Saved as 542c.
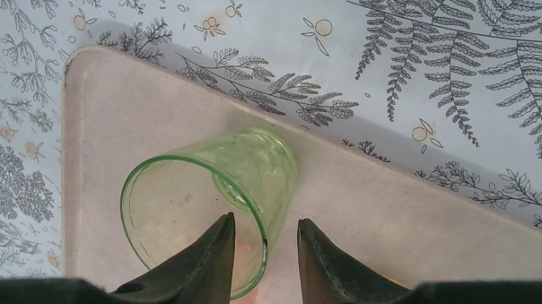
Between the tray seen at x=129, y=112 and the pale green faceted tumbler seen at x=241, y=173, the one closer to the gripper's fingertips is the pale green faceted tumbler.
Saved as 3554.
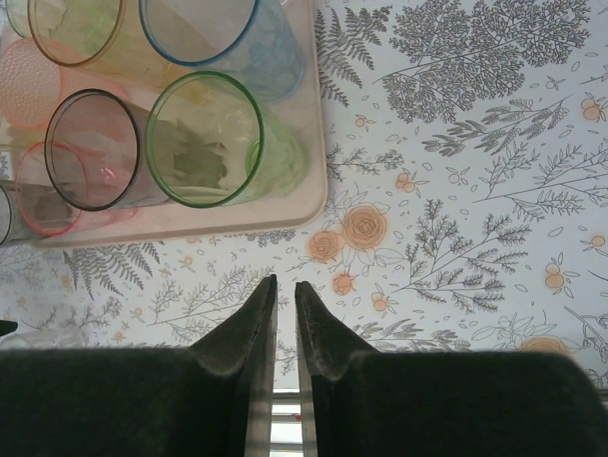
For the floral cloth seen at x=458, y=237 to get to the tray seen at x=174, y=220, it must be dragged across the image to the left.
